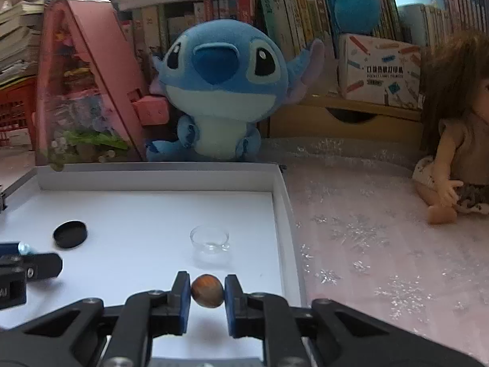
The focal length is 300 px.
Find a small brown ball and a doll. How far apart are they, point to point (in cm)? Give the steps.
Small brown ball: at (206, 291), depth ≈ 13.8 cm
Doll: at (457, 134), depth ≈ 25.8 cm
Difference in the image plane ≈ 33.1 cm
Depth difference = 25.8 − 13.8 = 12.0 cm
Straight-line distance = √(difference in the image plane² + depth difference²) = √(33.1² + 12.0²) = 35.2 cm
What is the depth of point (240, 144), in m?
0.322
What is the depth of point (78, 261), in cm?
23.3
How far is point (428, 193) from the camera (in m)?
0.278
